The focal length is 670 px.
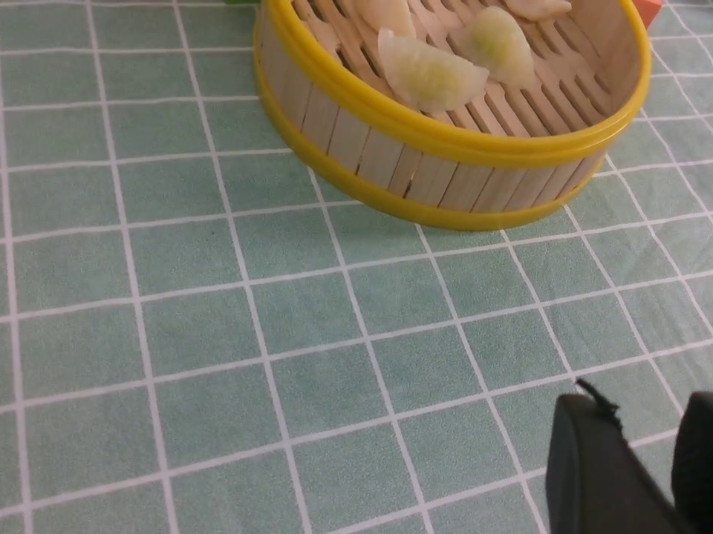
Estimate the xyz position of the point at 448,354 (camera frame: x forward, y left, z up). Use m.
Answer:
(0.317, -0.044, -0.042)

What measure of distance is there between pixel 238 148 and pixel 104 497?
0.183m

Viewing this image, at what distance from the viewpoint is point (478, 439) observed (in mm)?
297

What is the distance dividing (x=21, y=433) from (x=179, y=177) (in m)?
0.139

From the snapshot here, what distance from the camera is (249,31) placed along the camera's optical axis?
406 mm

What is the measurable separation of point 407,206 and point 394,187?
0.55 inches

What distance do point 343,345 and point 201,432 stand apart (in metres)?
0.073

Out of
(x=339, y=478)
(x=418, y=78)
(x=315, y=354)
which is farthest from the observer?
(x=418, y=78)

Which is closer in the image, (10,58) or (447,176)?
(447,176)

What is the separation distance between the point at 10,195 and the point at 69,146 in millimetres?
38

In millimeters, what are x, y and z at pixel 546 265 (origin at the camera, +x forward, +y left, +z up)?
(361, -103, 1)

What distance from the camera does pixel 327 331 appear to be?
1.012 feet

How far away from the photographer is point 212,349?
0.954ft

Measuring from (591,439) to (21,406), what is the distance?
0.232 m

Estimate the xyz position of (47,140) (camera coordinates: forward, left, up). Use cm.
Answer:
(33.0, 14.8, 6.1)

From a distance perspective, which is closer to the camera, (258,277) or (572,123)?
(258,277)

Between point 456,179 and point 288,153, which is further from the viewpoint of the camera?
point 288,153

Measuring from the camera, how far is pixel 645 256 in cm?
38.3

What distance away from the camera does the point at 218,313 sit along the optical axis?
30.1 centimetres

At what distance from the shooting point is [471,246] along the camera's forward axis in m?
0.356

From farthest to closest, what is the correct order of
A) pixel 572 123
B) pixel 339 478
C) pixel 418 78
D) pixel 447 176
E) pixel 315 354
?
pixel 572 123, pixel 418 78, pixel 447 176, pixel 315 354, pixel 339 478

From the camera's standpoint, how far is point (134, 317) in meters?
0.291

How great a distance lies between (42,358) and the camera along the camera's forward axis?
272 millimetres
